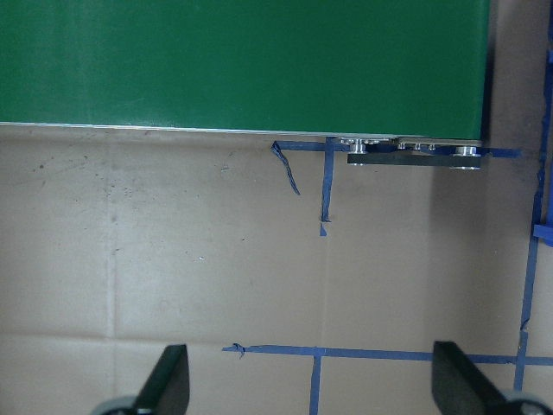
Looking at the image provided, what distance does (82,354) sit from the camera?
481 millimetres

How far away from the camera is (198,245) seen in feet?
1.53

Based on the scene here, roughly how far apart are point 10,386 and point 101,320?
0.474 feet

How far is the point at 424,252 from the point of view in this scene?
46.1 cm

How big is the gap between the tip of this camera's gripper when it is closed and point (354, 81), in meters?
0.29

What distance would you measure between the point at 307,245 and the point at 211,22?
0.833ft

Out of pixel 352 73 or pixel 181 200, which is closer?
pixel 352 73

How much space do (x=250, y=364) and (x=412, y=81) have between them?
358 mm

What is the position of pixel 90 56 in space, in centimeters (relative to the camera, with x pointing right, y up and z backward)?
(-17.9, 14.4, -38.2)

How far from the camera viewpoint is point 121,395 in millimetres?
486

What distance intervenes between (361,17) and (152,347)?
0.42 meters

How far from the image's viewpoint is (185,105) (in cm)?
38.4

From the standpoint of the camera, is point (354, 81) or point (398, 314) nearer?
point (354, 81)

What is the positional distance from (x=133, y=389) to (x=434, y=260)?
15.30 inches

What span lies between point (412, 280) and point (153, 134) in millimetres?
341

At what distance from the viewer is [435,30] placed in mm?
371

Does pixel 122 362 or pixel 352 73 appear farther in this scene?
pixel 122 362

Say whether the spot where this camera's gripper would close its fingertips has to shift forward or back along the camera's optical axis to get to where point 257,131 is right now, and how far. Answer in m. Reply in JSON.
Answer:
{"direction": "forward", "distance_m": 0.224}

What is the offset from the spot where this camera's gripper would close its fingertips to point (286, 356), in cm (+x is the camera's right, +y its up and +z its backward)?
(-0.2, -11.9, -31.6)

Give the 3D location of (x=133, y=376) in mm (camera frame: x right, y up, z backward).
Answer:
(-174, -203, -482)

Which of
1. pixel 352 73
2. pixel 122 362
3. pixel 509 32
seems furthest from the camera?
pixel 122 362

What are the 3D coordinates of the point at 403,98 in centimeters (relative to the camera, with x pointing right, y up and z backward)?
(11.7, 10.3, -37.7)

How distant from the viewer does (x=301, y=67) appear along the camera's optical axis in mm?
378

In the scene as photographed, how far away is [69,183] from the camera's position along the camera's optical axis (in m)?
0.46

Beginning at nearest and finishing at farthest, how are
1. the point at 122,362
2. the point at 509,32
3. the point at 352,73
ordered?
1. the point at 352,73
2. the point at 509,32
3. the point at 122,362

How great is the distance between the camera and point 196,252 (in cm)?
46.8

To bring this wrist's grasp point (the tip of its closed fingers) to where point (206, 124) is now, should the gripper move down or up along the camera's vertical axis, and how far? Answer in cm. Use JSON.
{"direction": "up", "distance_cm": 13.7}
